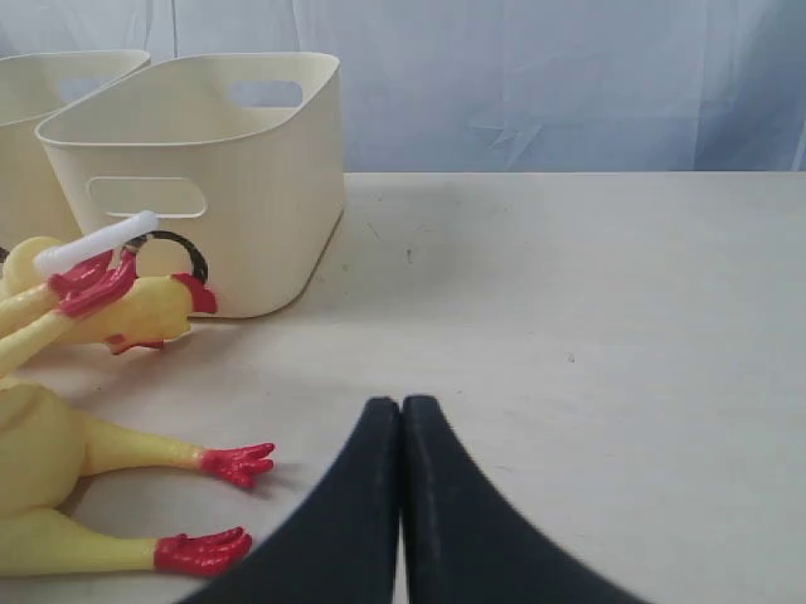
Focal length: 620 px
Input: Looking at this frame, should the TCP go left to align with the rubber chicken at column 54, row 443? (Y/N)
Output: Y.
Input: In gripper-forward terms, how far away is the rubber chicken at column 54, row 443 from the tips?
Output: 0.161 metres.
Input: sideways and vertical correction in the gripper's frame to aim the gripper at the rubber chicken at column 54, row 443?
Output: Left 0.168 metres, down 0.113 metres.
